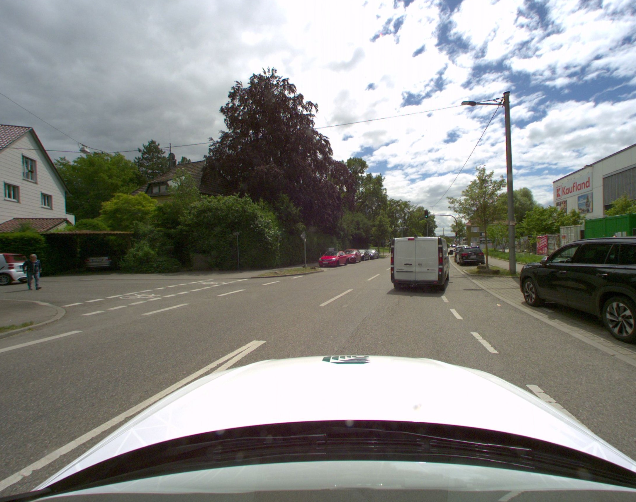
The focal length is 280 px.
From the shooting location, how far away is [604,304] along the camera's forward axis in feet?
14.4

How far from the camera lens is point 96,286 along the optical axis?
14.2m

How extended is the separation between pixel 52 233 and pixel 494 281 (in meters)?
25.5

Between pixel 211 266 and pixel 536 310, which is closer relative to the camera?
pixel 536 310

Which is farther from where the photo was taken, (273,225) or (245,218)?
(273,225)

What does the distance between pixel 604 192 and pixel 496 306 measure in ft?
131

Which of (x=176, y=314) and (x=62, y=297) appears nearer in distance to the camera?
(x=176, y=314)

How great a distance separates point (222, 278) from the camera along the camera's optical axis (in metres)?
17.3

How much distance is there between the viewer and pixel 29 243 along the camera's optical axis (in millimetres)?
18102

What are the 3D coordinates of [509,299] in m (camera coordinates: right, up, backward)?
(5.51, -1.37, -7.74)

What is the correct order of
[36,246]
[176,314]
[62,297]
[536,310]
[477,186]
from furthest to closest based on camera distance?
[36,246], [477,186], [62,297], [176,314], [536,310]

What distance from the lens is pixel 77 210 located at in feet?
140

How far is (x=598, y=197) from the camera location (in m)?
33.0

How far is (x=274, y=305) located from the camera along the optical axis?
7.90 metres

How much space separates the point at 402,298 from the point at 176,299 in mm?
7701

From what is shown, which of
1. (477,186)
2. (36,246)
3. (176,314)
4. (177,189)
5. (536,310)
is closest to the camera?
(536,310)

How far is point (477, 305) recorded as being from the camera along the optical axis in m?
7.08

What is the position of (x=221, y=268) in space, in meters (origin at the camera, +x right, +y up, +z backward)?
(-7.01, -1.25, -21.64)

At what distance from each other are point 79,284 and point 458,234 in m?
39.1

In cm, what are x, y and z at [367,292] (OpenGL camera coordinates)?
(172, -141, -965)

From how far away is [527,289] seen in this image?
275 inches

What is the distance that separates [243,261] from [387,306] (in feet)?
54.2

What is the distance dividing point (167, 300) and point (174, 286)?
3.99 meters
